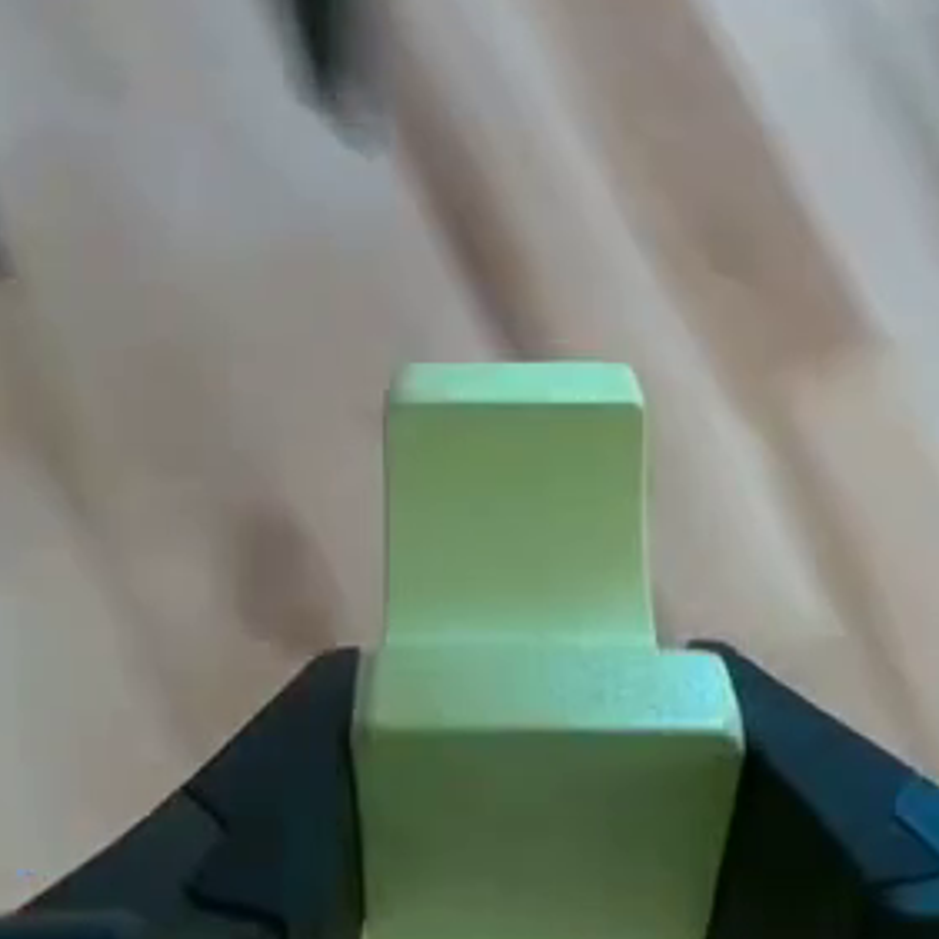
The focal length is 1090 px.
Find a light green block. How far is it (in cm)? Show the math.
Position in the image: (547, 740)
Edges: (371, 660), (717, 660)
Apparent size = 717 - 371 = 346 px
Real size: about 2.8 cm
Depth = focal length * real size / apparent size = 1090 * 2.8 / 346 = 8.8 cm
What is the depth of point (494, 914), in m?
0.09
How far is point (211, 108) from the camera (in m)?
0.24
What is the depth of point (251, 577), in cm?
22.4
